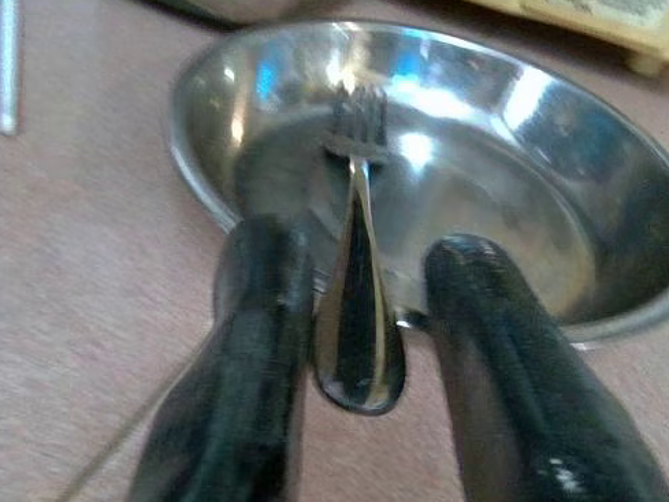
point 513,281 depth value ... 8 cm
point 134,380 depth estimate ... 13 cm
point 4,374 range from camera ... 13 cm
